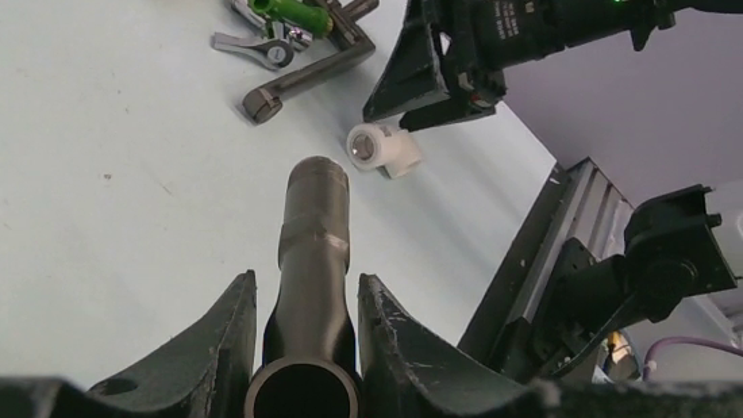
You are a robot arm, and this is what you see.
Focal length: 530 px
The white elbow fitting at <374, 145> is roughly 3 centimeters across.
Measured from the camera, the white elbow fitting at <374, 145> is 44 centimeters away.
